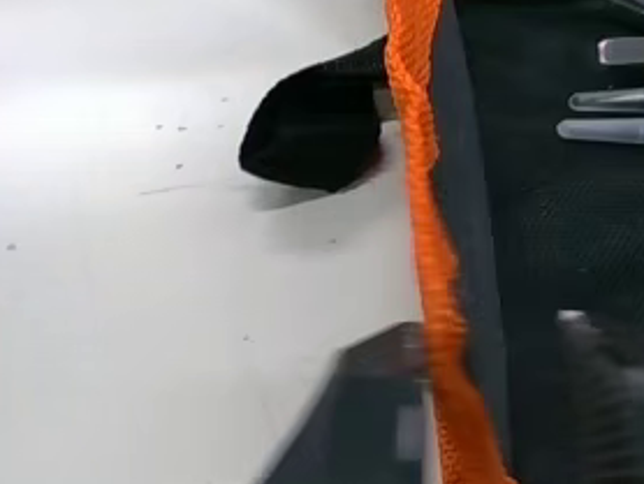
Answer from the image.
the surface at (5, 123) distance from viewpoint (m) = 0.203
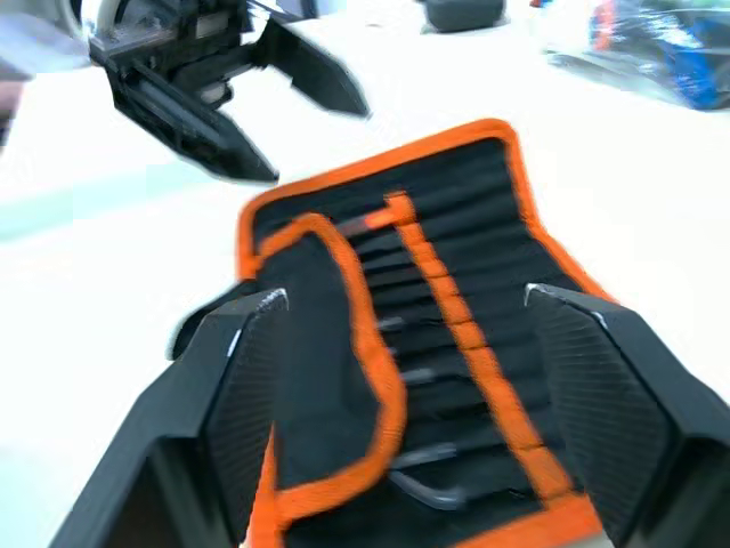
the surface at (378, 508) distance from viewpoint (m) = 0.144
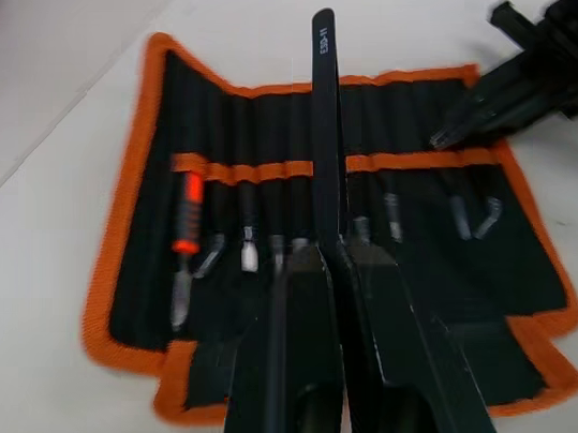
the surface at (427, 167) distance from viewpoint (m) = 0.223
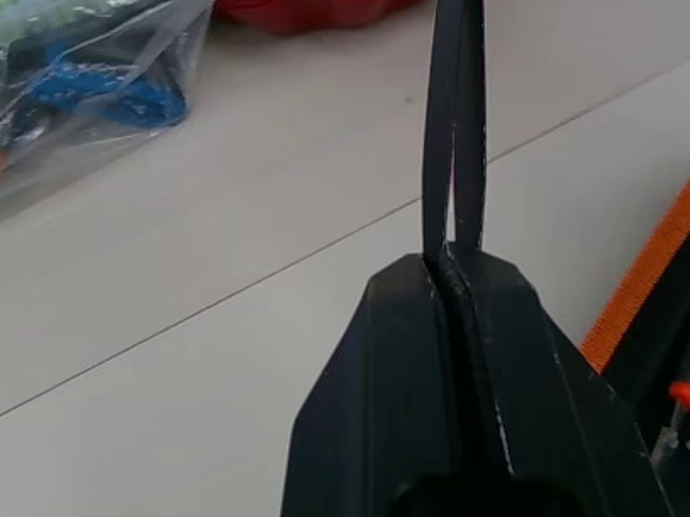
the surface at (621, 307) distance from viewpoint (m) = 0.219
